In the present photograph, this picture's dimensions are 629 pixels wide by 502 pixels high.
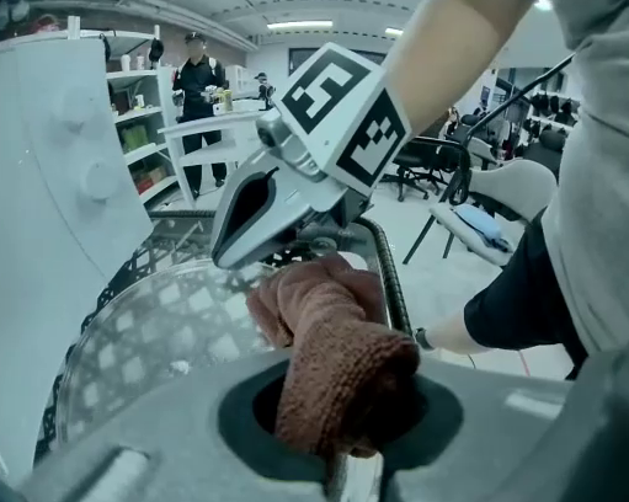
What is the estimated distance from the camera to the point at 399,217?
1547 millimetres

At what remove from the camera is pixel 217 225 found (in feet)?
0.551

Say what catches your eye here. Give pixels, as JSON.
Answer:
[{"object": "reddish-brown cloth", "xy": [337, 362]}]

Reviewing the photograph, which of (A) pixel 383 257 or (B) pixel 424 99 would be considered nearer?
(B) pixel 424 99

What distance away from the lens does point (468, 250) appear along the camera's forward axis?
1.203 m

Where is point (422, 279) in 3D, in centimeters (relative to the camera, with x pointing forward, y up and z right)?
(103.1, -18.2, 67.3)

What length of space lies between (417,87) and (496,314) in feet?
1.449

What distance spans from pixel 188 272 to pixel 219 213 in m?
0.079

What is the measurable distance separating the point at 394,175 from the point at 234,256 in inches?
89.47

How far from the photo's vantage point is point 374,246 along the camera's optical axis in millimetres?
212

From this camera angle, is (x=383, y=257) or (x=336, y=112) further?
(x=383, y=257)

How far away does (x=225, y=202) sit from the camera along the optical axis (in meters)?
0.168

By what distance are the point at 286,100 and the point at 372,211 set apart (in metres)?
1.627

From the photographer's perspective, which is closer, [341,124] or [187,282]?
[341,124]

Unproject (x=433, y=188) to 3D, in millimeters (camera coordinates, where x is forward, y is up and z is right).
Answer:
(2078, 835, 1554)

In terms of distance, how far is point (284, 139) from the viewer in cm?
12.9

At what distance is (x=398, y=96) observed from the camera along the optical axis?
85 mm

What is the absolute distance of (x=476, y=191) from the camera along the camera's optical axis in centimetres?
79.0
